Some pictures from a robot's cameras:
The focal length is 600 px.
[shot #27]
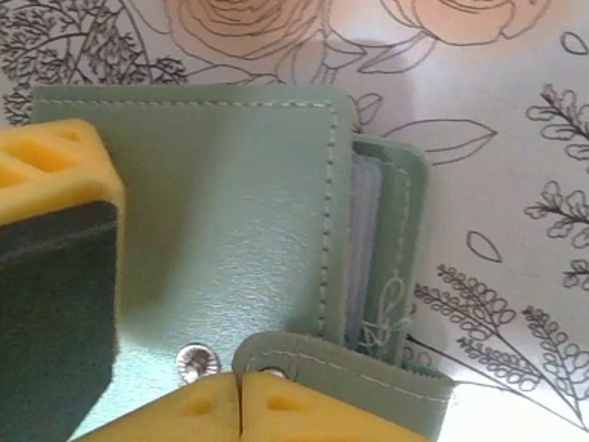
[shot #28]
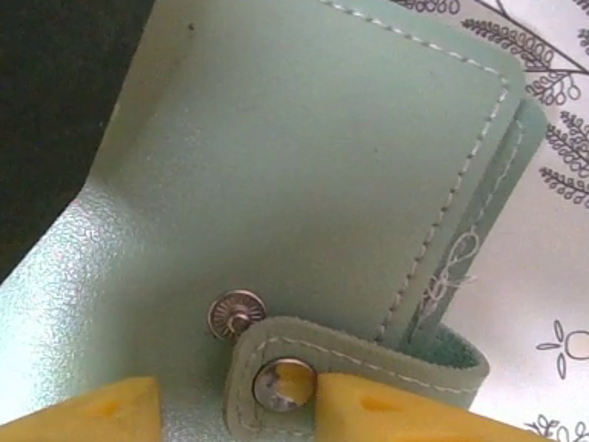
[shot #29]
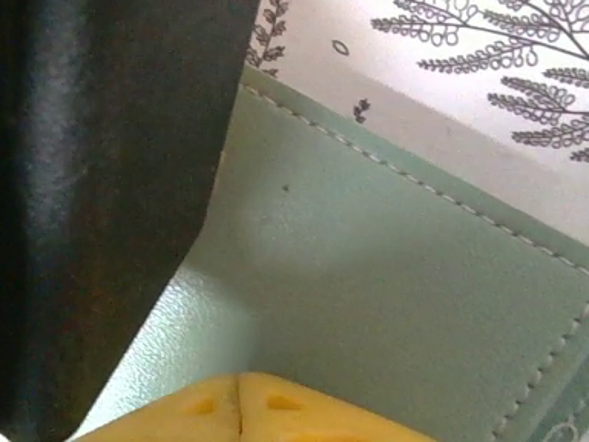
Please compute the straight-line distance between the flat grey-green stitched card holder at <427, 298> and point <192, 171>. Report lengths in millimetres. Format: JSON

{"answer_mm": 42}

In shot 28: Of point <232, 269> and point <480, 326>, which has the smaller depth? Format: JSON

{"answer": "point <232, 269>"}

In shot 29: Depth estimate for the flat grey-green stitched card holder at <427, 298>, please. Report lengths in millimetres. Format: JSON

{"answer_mm": 94}

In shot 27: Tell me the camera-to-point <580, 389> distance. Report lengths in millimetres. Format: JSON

{"answer_mm": 111}

